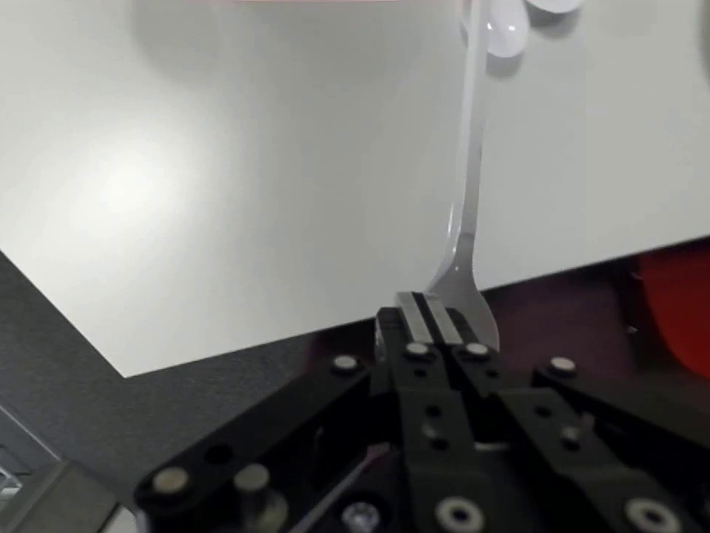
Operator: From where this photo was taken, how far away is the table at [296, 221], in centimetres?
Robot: 54.0
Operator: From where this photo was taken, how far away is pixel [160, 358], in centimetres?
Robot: 76.1
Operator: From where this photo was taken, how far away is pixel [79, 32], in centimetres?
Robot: 48.1
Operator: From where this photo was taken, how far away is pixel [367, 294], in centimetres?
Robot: 57.1
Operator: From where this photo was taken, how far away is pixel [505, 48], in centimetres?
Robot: 38.9
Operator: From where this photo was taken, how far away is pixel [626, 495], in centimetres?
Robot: 8.1
